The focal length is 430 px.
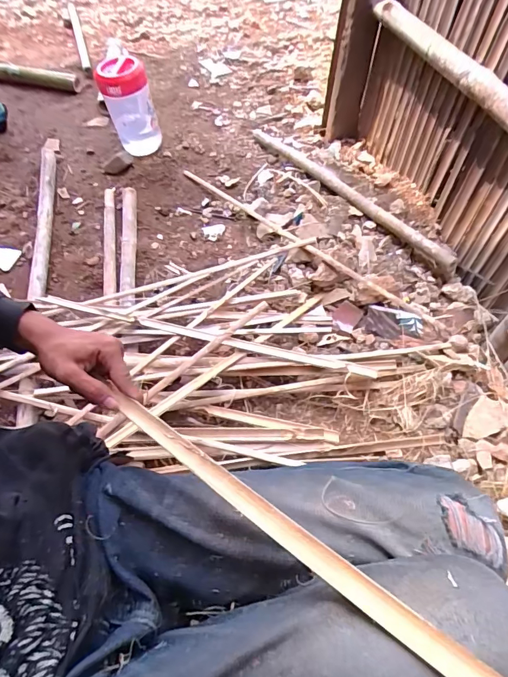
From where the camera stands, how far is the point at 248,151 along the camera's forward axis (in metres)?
1.541

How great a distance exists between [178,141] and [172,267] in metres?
0.684

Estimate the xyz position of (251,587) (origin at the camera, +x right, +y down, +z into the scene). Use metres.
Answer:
(-0.003, 0.237, 0.405)

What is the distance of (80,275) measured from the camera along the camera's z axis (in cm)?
117.9

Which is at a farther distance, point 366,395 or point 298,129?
point 298,129

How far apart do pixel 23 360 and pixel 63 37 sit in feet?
7.082

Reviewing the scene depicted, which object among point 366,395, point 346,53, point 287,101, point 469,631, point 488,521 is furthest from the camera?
point 287,101

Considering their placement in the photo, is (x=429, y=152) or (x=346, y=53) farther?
(x=346, y=53)

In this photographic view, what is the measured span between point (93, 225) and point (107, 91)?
0.468 metres

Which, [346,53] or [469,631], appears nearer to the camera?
[469,631]

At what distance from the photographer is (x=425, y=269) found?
108.9 cm

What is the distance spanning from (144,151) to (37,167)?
0.371 metres

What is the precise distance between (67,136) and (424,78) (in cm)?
125.4

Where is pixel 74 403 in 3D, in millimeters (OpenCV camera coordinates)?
(-374, 136, 888)

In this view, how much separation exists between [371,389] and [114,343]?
62.7 cm

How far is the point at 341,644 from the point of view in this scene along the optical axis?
0.980 feet

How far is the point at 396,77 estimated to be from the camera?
3.986ft

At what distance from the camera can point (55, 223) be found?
50.73 inches

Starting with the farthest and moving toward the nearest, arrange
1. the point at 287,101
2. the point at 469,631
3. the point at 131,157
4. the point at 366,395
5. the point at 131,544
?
the point at 287,101, the point at 131,157, the point at 366,395, the point at 131,544, the point at 469,631

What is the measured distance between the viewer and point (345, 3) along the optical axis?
1.203 metres

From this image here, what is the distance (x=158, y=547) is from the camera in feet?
1.432

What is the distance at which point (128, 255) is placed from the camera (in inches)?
46.45

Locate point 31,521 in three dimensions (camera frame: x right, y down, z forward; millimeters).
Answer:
(-213, 176, 408)
